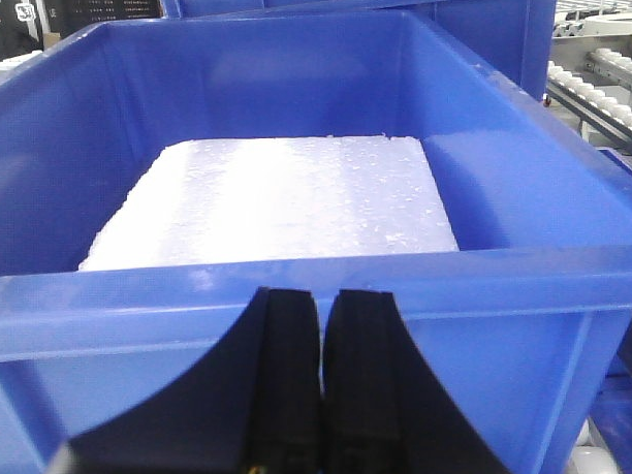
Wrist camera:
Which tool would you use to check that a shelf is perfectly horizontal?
A spirit level

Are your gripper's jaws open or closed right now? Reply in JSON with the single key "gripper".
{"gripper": "closed"}

Distance from camera: which is greater, point (158, 162) or the white foam slab at (280, 194)? Tell me briefly.
Probably point (158, 162).

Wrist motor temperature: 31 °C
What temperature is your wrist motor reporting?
31 °C

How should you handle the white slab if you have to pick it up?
Gently, with a light grip by its edges.

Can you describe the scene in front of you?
A big blue open-topped container fills most of the view, with a flat white slab lying inside it. Dark gripper fingers reach in from the bottom edge, and rows of pale rollers can be seen at the upper right.

